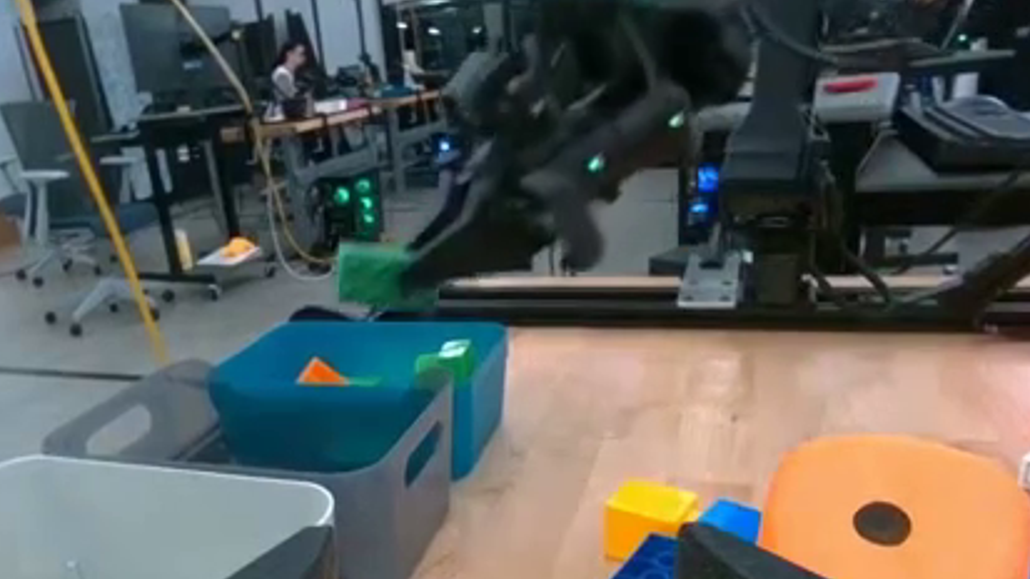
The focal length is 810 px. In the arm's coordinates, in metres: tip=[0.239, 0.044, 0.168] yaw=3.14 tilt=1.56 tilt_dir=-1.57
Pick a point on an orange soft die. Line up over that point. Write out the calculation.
Orange soft die: pixel (899, 515)
Where the gripper would land: below the picture
Offset right in the picture ≈ 0.141 m
Offset up in the picture ≈ 0.141 m
Picture right, in the arm's axes = (cos(yaw), sin(yaw)) = (cos(3.14), sin(3.14)) = (-1.000, 0.002)
Picture up, in the arm's axes = (-sin(yaw), cos(yaw)) = (-0.002, -1.000)
Move = offset right × picture right + offset up × picture up = 0.141 × (-1.000, 0.002) + 0.141 × (-0.002, -1.000) = (-0.141, -0.141) m
Target = tip + move = (0.239, 0.044) + (-0.141, -0.141) = (0.098, -0.097) m
Length of the move = √((-0.141)² + (-0.141)²) = 0.199 m
Lined up before moving (within 0.02 m)? 0.199 ≥ 0.02, so no
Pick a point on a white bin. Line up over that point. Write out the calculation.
White bin: pixel (101, 540)
Where the gripper would land: below the picture
Offset right in the picture ≈ -0.185 m
Offset up in the picture ≈ 0.261 m
Picture right, in the arm's axes = (cos(yaw), sin(yaw)) = (cos(3.14), sin(3.14)) = (-1.000, 0.002)
Picture up, in the arm's axes = (-sin(yaw), cos(yaw)) = (-0.002, -1.000)
Move = offset right × picture right + offset up × picture up = -0.185 × (-1.000, 0.002) + 0.261 × (-0.002, -1.000) = (0.184, -0.261) m
Target = tip + move = (0.239, 0.044) + (0.184, -0.261) = (0.423, -0.217) m
Length of the move = √(0.184² + (-0.261)²) = 0.319 m
Lined up before moving (within 0.02 m)? 0.319 ≥ 0.02, so no
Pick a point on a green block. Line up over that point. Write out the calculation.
Green block: pixel (372, 263)
Where the gripper would land: below the picture
Offset right in the picture ≈ -0.045 m
Offset up in the picture ≈ 0.398 m
Picture right, in the arm's axes = (cos(yaw), sin(yaw)) = (cos(3.14), sin(3.14)) = (-1.000, 0.002)
Picture up, in the arm's axes = (-sin(yaw), cos(yaw)) = (-0.002, -1.000)
Move = offset right × picture right + offset up × picture up = -0.045 × (-1.000, 0.002) + 0.398 × (-0.002, -1.000) = (0.044, -0.398) m
Target = tip + move = (0.239, 0.044) + (0.044, -0.398) = (0.283, -0.354) m
Length of the move = √(0.044² + (-0.398)²) = 0.400 m
Lined up before moving (within 0.02 m)? 0.400 ≥ 0.02, so no
